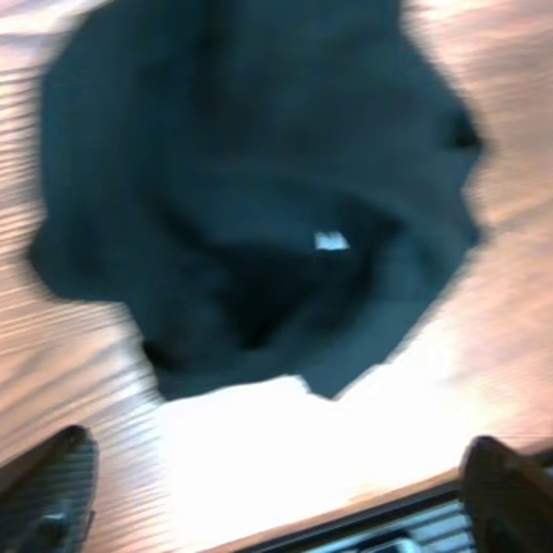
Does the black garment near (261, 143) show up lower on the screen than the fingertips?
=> No.
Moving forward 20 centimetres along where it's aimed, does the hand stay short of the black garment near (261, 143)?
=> No.
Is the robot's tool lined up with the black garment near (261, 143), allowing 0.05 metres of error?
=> Yes.
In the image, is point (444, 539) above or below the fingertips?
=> Below.
